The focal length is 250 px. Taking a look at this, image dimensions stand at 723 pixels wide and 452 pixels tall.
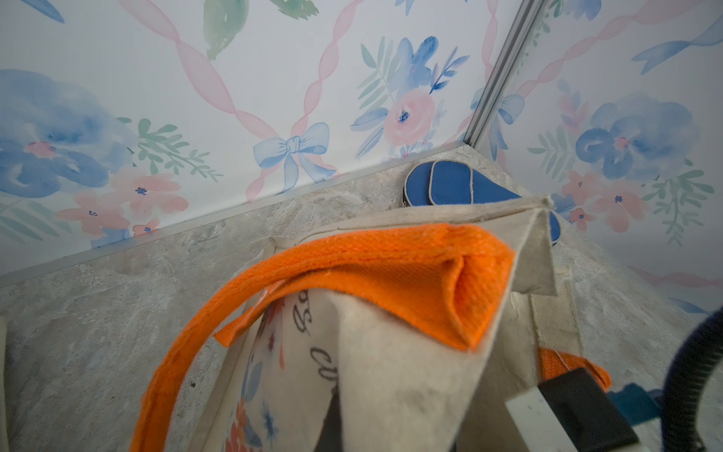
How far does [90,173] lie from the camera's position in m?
0.325

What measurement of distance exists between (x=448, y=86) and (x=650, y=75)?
320 mm

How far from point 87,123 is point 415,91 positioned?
508 millimetres

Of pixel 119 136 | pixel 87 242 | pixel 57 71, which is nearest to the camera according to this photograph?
pixel 57 71

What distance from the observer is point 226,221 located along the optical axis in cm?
42.3

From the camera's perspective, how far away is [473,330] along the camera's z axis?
6.3cm

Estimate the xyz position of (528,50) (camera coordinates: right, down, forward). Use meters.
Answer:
(0.367, -0.360, 0.538)

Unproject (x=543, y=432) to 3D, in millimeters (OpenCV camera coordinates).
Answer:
(84, 85, 113)

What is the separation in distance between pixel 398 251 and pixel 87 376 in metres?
0.394

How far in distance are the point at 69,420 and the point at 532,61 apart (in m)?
0.890

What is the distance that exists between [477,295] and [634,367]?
48.6 cm

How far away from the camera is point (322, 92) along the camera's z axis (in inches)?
16.38

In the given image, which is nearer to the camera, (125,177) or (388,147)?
(125,177)

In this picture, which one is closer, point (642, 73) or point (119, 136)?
point (119, 136)

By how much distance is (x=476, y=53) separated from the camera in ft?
1.736

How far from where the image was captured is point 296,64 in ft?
1.213

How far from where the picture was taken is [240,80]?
13.65 inches

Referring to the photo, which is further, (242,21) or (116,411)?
(242,21)

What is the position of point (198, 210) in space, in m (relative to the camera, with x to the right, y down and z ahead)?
(-0.271, -0.033, 0.434)

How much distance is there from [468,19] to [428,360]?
596 mm

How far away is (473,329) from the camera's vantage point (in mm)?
63

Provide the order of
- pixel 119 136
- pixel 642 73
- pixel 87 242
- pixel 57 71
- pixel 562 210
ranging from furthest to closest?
pixel 562 210
pixel 642 73
pixel 87 242
pixel 119 136
pixel 57 71

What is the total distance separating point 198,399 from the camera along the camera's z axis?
0.275 metres
